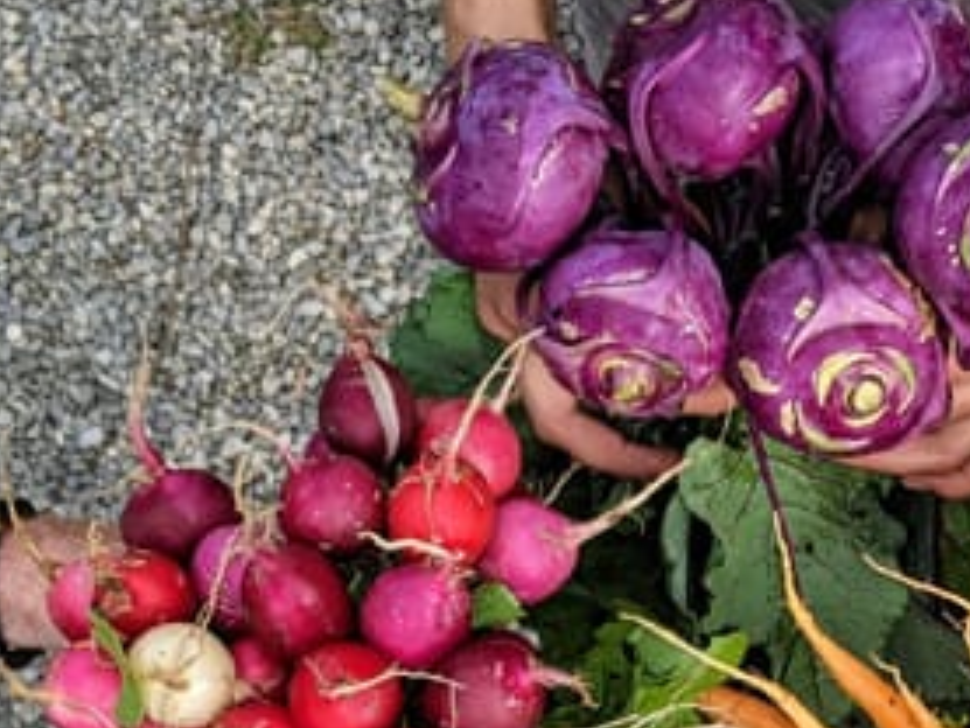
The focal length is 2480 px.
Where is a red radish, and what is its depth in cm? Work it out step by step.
Location: (492, 691)
Endpoints: (425, 715), (569, 673)
Size in the image = √((569 - 425)² + (715 - 673)²) = 150 px
Actual size ≈ 4.9 cm
Depth = focal length · actual size / size in the image = 2480 · 4.9 / 150 = 81.0 cm
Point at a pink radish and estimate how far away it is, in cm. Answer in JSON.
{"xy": [344, 698], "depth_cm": 78.4}
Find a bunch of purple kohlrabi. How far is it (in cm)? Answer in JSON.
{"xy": [814, 194], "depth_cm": 81.0}
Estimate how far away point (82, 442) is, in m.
1.347
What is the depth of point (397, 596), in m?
0.788
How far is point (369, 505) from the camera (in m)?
0.807
